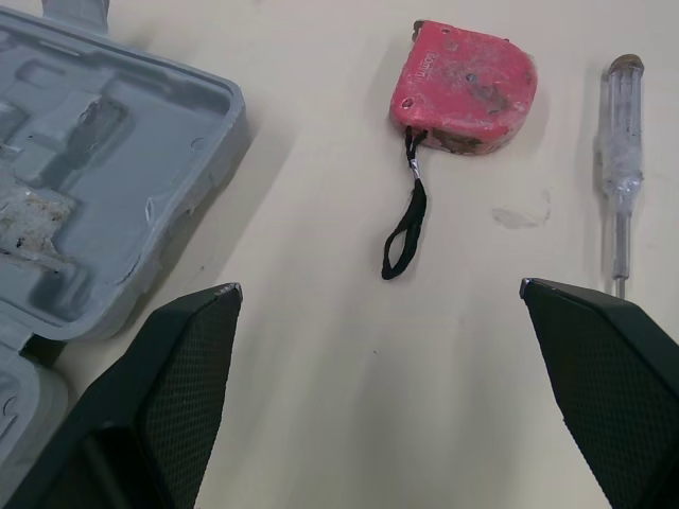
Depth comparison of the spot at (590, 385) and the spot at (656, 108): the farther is the spot at (656, 108).
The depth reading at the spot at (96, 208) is 17.7 cm.
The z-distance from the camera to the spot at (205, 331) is 7.9 cm.
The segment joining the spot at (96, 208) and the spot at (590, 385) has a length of 18.5 cm.
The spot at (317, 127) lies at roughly 19.2 cm from the camera.
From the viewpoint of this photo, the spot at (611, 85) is 19.4 cm away.
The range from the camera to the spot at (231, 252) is 16.9 cm.
